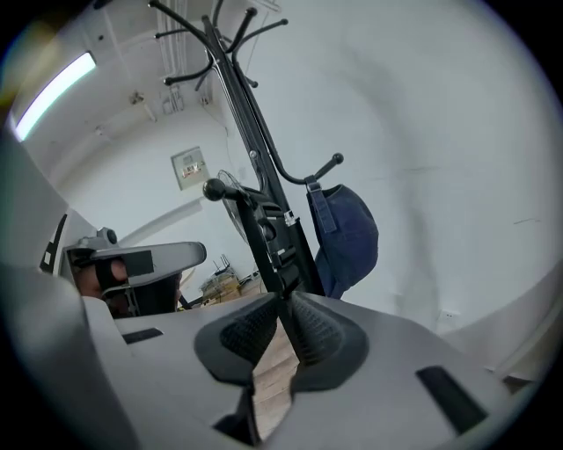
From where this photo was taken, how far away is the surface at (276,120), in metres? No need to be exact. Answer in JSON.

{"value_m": 0.77}

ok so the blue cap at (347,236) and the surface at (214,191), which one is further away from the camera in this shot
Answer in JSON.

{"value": "blue cap at (347,236)"}

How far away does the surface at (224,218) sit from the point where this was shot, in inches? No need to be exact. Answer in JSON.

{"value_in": 79}

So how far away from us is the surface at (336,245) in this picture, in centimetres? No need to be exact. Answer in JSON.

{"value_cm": 20}

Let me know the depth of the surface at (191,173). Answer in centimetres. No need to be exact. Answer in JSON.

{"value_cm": 172}

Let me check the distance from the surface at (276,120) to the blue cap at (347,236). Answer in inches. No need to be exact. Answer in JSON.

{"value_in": 37}

